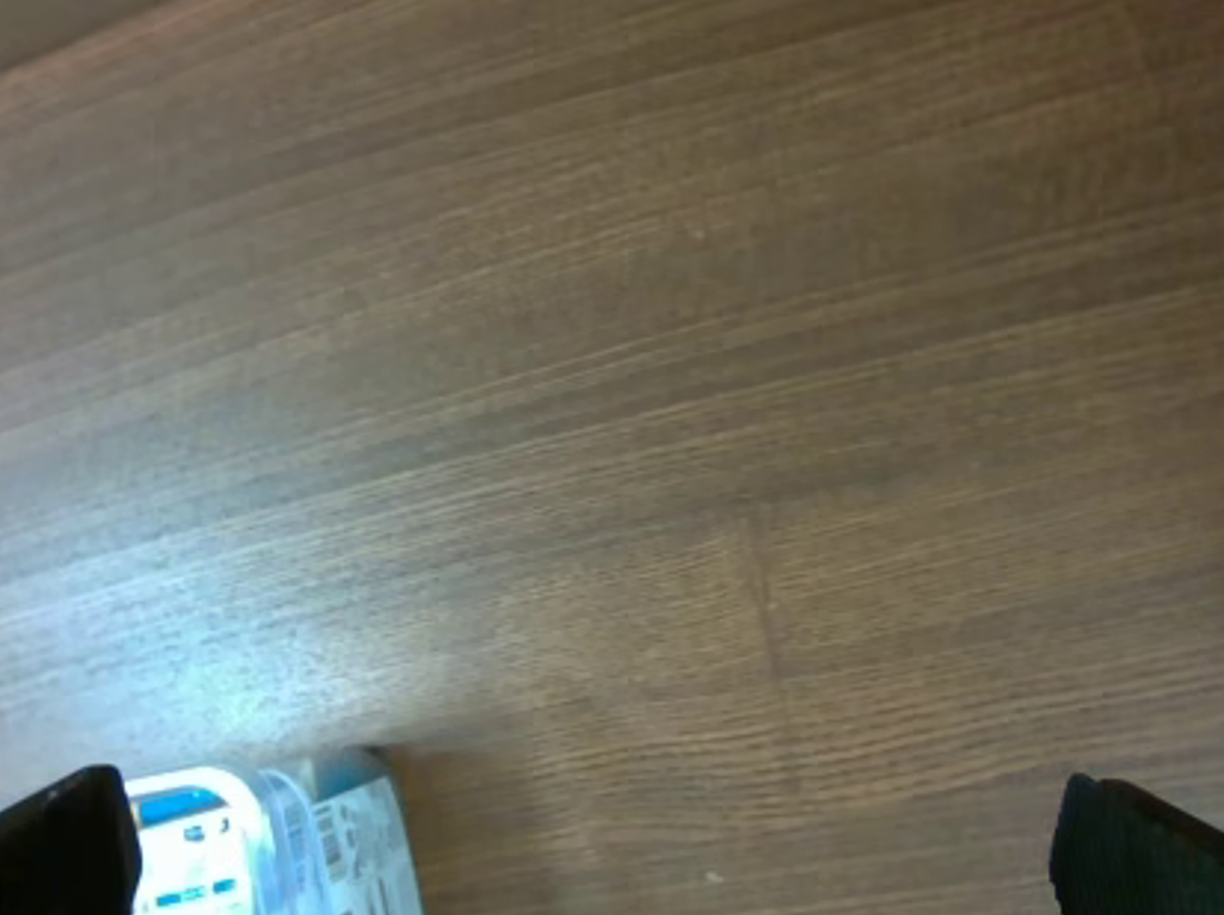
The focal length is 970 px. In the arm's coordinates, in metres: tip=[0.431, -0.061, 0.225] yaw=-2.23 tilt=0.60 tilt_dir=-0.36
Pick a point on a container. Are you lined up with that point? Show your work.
Container: at (277, 895)
Where the gripper would land if lowered vertically: (760, 672)
Offset right in the picture ≈ -0.132 m
Offset up in the picture ≈ -0.062 m
Picture right, in the arm's axes = (cos(yaw), sin(yaw)) = (cos(-2.23), sin(-2.23)) = (-0.612, -0.790)
Picture up, in the arm's axes = (-sin(yaw), cos(yaw)) = (0.790, -0.612)
Move = offset right × picture right + offset up × picture up = -0.132 × (-0.612, -0.790) + (-0.062) × (0.790, -0.612) = (0.032, 0.142) m
New position = tip + move = (0.431, -0.061) + (0.032, 0.142) = (0.463, 0.081) m
Length of the move = √(0.032² + 0.142²) = 0.146 m
Lined up (within 0.02 m)? 0.146 ≥ 0.02, so no
